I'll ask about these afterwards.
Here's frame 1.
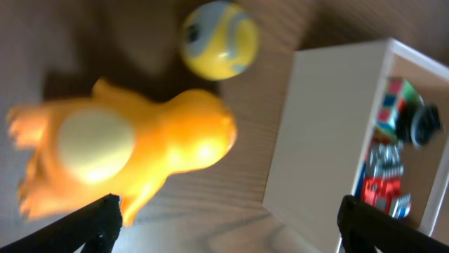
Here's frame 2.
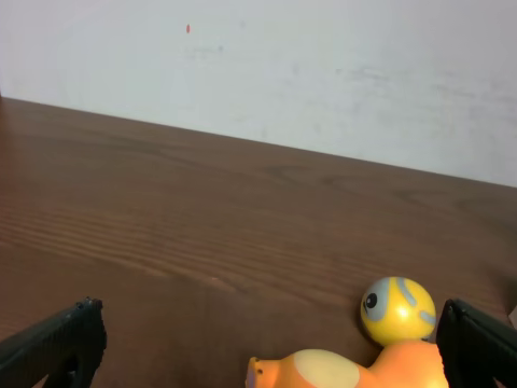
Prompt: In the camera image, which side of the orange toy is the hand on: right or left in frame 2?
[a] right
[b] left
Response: [b] left

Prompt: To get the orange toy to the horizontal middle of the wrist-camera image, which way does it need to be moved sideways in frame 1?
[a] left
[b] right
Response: [b] right

